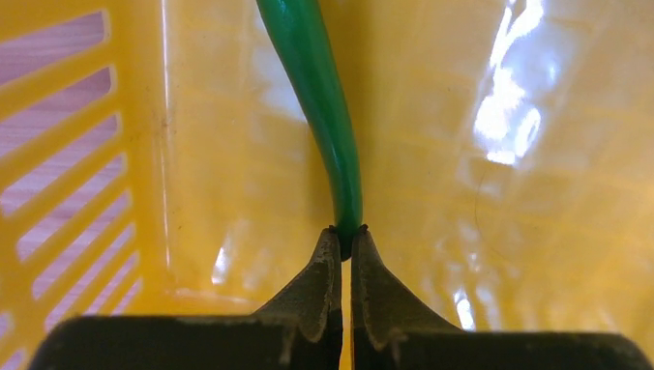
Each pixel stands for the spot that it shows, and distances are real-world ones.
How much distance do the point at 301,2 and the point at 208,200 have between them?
0.085 metres

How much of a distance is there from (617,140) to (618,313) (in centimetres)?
8.6

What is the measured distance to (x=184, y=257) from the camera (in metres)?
0.174

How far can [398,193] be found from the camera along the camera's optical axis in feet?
0.485

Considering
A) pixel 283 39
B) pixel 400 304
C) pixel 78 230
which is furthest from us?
pixel 78 230

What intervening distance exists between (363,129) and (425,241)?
0.053 meters

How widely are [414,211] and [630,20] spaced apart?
0.085 metres

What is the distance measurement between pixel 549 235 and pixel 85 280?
15.9 centimetres

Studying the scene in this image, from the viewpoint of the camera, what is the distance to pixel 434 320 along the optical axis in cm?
7.7

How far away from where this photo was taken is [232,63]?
12.7 centimetres

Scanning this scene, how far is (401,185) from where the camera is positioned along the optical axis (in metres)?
0.146

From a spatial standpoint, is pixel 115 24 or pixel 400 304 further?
pixel 115 24

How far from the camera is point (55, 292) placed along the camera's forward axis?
4.69 inches

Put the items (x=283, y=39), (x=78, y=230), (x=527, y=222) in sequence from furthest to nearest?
1. (x=527, y=222)
2. (x=78, y=230)
3. (x=283, y=39)

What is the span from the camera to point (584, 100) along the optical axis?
0.120m

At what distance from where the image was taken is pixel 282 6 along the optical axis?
0.098 m

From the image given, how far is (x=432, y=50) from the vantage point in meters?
0.119

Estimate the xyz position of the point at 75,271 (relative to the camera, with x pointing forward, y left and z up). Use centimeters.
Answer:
(12.7, 7.4, -2.6)

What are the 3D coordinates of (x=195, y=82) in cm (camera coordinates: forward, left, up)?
(13.2, 4.0, 3.2)

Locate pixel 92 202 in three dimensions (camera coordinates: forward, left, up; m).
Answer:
(0.127, 0.069, -0.005)

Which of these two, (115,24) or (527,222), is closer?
(115,24)

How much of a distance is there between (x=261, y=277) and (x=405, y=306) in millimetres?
107
